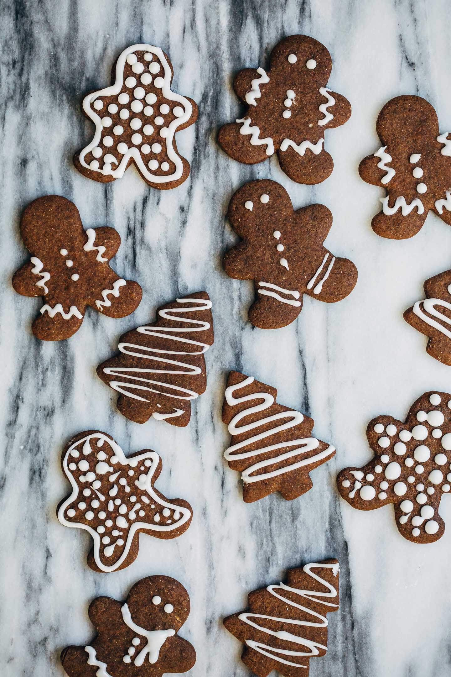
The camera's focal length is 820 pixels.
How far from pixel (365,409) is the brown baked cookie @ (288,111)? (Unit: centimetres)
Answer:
Approximately 18.2 cm.
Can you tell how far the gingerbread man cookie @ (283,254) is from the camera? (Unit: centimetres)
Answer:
I'd estimate 47.5 cm.
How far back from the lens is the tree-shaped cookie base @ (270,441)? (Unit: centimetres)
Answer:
It's 47.8 cm away.
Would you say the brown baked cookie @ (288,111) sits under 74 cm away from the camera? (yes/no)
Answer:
yes
